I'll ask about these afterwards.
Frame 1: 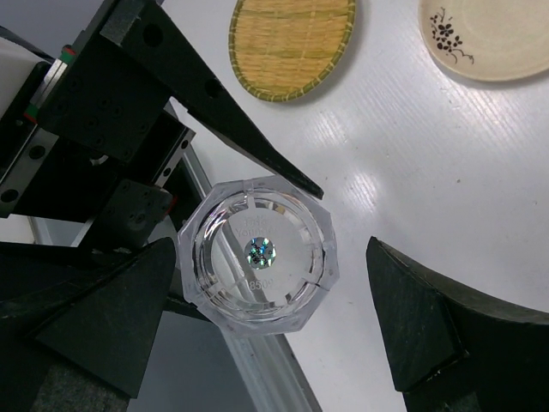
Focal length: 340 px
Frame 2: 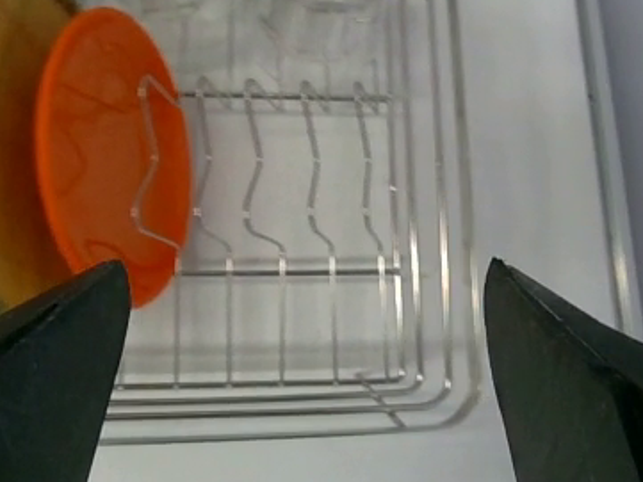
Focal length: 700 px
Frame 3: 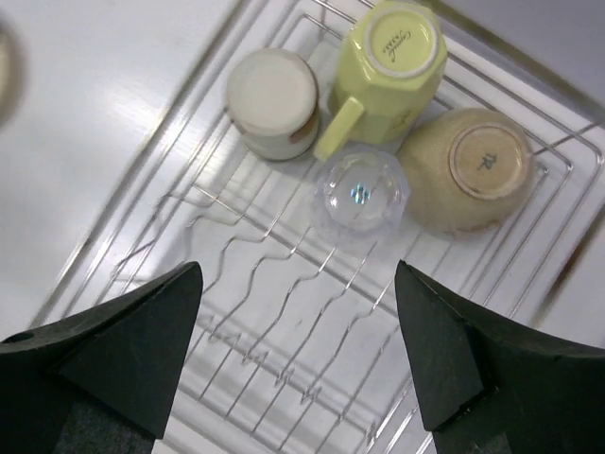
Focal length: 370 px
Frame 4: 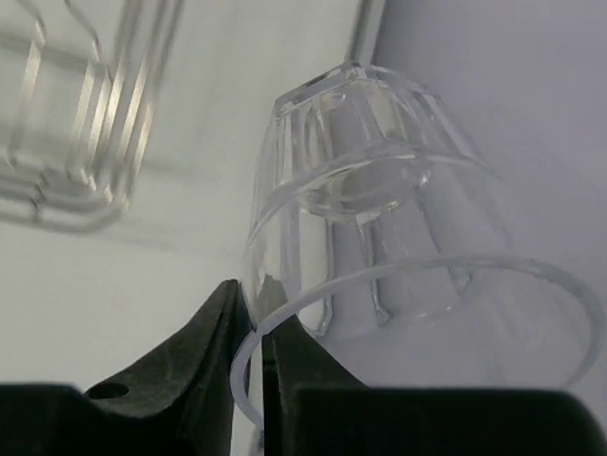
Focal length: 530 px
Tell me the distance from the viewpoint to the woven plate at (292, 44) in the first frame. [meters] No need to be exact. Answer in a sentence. In camera coordinates, the woven plate at (292, 44) in the first frame has a depth of 0.41 m.
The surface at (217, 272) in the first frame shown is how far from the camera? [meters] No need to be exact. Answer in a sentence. From the lens, the surface at (217, 272) in the first frame shown is about 0.14 m away.
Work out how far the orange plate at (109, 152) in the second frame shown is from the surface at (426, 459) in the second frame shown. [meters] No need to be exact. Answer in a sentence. The straight-line distance between the orange plate at (109, 152) in the second frame shown and the surface at (426, 459) in the second frame shown is 0.26 m.
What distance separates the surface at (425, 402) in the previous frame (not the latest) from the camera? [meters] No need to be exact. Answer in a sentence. The surface at (425, 402) in the previous frame (not the latest) has a depth from the camera of 0.11 m.
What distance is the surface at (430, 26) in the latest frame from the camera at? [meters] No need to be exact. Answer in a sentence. By my estimate, the surface at (430, 26) in the latest frame is 0.38 m from the camera.
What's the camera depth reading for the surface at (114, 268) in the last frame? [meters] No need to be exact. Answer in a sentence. The camera sees the surface at (114, 268) in the last frame at a depth of 0.34 m.
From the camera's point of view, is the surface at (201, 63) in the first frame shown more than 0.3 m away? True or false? false
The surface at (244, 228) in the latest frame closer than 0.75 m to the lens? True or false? true
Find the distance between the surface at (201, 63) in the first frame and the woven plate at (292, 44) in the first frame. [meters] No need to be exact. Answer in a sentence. The 3D distance between the surface at (201, 63) in the first frame and the woven plate at (292, 44) in the first frame comes to 0.31 m.
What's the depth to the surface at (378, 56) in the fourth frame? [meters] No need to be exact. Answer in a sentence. The z-distance from the camera to the surface at (378, 56) in the fourth frame is 0.40 m.
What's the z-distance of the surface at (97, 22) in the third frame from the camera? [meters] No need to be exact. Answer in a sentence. The surface at (97, 22) in the third frame sits 0.36 m from the camera.
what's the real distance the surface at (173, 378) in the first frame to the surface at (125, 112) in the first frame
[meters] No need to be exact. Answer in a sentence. distance from the surface at (173, 378) in the first frame to the surface at (125, 112) in the first frame is roughly 0.56 m
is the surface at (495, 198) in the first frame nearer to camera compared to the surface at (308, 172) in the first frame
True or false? true
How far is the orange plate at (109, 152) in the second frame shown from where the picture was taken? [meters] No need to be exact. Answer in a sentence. The scene depth at the orange plate at (109, 152) in the second frame shown is 0.35 m.
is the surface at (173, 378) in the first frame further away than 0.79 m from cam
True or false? false
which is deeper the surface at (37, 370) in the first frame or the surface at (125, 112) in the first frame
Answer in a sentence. Comparing how far the surface at (37, 370) in the first frame and the surface at (125, 112) in the first frame are from the camera, the farther is the surface at (125, 112) in the first frame.
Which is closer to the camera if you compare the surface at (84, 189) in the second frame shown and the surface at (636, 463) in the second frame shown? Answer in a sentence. The nearer to the camera, of the surface at (84, 189) in the second frame shown and the surface at (636, 463) in the second frame shown, is the surface at (636, 463) in the second frame shown.
